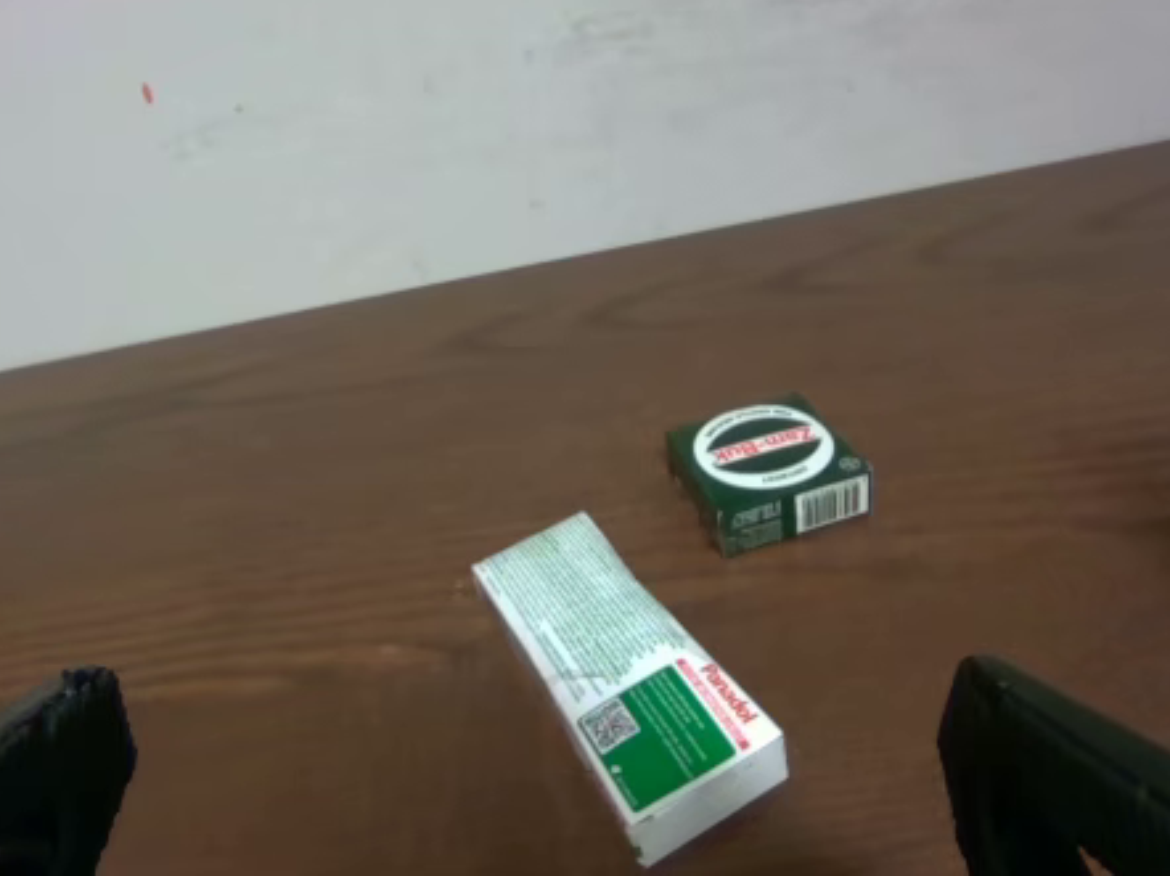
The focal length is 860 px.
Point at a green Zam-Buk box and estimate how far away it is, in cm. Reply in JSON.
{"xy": [776, 477], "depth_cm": 33.5}
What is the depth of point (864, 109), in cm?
56.4
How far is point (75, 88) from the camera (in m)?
0.54
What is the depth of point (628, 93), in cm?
55.4
